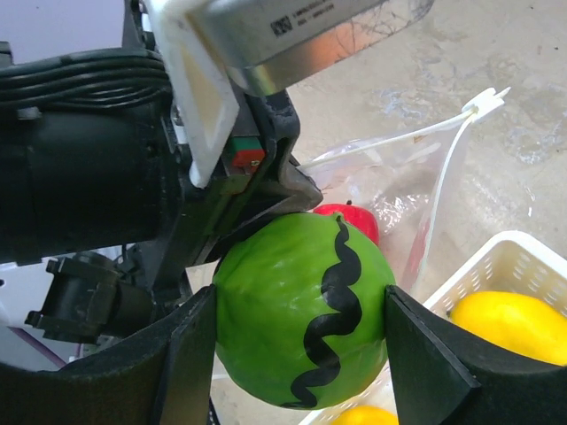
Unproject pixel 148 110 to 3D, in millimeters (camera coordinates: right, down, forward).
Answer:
(-39, -30, 114)

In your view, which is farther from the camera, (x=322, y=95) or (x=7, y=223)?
(x=322, y=95)

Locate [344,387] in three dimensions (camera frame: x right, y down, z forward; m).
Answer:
(0.021, 0.059, 0.127)

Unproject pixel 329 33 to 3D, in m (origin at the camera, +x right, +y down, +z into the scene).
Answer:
(0.009, -0.034, 0.074)

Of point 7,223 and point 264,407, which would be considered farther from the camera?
point 264,407

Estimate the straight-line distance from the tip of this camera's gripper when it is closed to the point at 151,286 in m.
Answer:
0.058

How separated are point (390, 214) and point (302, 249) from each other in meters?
0.297

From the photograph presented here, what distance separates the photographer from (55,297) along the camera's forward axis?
0.366 meters

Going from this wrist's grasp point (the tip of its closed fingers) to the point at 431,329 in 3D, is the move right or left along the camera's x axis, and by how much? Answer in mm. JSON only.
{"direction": "right", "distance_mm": 26}

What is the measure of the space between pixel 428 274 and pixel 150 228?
310 millimetres

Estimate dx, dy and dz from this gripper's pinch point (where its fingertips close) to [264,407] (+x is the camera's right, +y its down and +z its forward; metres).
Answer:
(-0.027, 0.171, 0.242)

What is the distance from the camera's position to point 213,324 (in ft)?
0.386

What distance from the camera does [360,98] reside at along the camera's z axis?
0.489m

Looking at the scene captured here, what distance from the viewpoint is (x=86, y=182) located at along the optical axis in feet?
0.355

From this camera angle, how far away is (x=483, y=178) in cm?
38.0

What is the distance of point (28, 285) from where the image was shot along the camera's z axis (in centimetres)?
35.3

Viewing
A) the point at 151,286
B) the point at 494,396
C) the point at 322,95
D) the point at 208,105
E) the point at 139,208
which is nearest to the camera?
the point at 494,396

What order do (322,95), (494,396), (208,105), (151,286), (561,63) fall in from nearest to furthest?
1. (494,396)
2. (208,105)
3. (151,286)
4. (561,63)
5. (322,95)

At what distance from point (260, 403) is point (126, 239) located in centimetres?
32.8

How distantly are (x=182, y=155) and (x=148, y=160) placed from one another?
2.0cm

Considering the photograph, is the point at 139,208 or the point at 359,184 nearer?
the point at 139,208

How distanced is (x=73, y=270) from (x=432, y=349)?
1.245 ft

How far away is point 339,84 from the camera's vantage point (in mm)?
513

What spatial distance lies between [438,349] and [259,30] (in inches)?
2.73

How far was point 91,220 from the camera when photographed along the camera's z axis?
114 millimetres

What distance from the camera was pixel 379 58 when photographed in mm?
500

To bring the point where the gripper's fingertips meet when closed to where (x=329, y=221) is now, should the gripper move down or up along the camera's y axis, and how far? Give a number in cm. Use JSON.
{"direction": "up", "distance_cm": 2.5}
